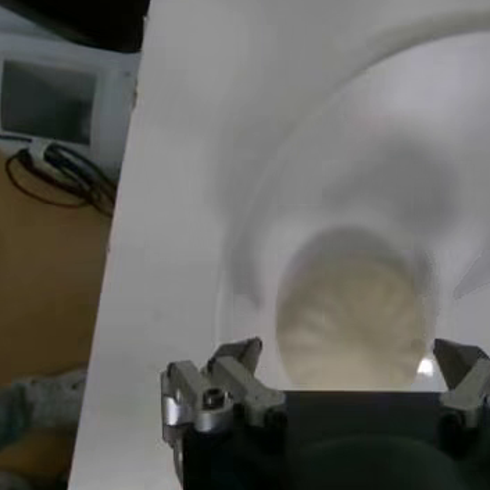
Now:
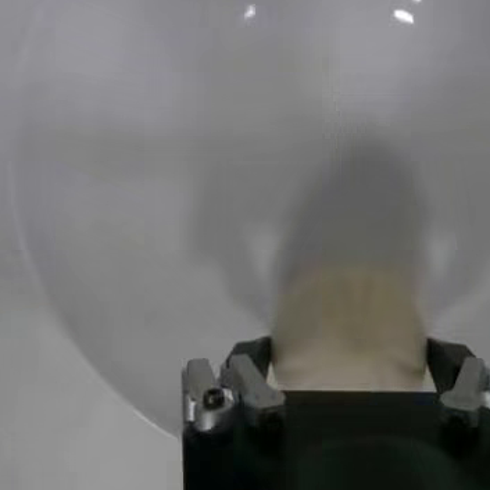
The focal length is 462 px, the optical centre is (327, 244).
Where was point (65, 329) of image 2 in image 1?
hidden
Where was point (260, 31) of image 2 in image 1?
[436, 198]
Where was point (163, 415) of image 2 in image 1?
out of view
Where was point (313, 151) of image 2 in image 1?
[472, 308]
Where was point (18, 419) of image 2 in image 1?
out of view
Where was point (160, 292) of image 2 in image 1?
hidden
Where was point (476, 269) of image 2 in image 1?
out of view
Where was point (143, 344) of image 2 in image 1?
hidden
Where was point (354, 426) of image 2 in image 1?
on the gripper
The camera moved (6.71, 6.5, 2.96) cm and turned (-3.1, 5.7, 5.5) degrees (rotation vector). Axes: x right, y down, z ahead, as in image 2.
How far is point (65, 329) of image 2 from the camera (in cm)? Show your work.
In image 1: hidden, so can't triangulate
Depth ≈ 23.1 cm
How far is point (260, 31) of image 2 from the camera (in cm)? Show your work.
In image 1: (436, 198)
Lens distortion: small
Corrected for the turn = (436, 198) rotated by (3.1, -5.7, -5.5) degrees = (383, 166)
Parallax in y = 166 − 31 = 135 px
Pixels from centre = 166 − 244 = -78 px
Depth = (focal length × move down − pixels from centre × move ahead) / parallax = (462 × 6.5 − (-78) × 2.96) / 135 = (3003 − (-230.88)) / 135 = 3233.88 / 135 = 24.0 cm
